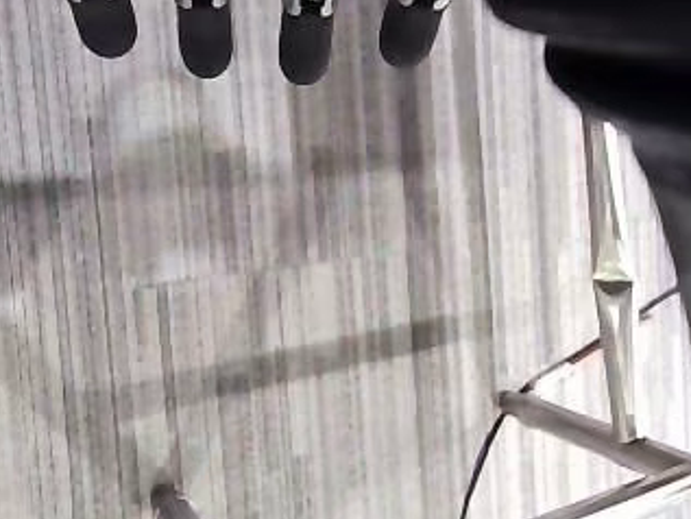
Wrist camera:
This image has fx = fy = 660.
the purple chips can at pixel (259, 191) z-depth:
purple chips can not visible
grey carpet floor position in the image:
(284, 293)
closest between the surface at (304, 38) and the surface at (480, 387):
the surface at (304, 38)
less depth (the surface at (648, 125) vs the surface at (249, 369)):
the surface at (648, 125)
